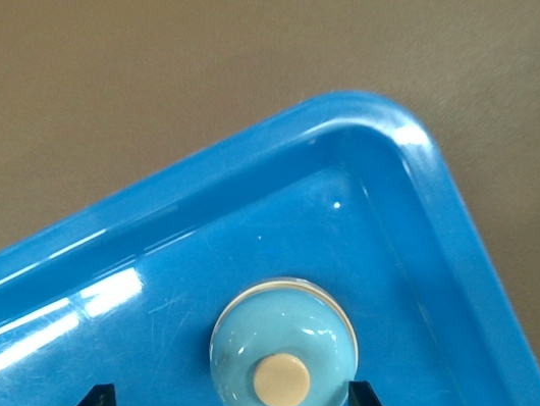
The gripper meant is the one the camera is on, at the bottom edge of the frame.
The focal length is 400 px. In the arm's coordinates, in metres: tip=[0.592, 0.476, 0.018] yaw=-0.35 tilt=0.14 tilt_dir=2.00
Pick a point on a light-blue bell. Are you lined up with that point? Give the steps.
Light-blue bell: at (282, 371)
Where the gripper would land: (232, 390)
Error right in the picture ≈ 0.022 m
Error up in the picture ≈ 0.016 m
Picture right, in the arm's axes = (cos(yaw), sin(yaw)) = (cos(-0.35), sin(-0.35)) = (0.939, -0.343)
Picture up, in the arm's axes = (-sin(yaw), cos(yaw)) = (0.343, 0.939)
Move = error right × picture right + error up × picture up = 0.022 × (0.939, -0.343) + 0.016 × (0.343, 0.939) = (0.026, 0.007) m
New position = tip + move = (0.592, 0.476) + (0.026, 0.007) = (0.618, 0.483) m
Distance to move = √(0.026² + 0.007²) = 0.027 m
Lined up (within 0.02 m)? 0.027 ≥ 0.02, so no
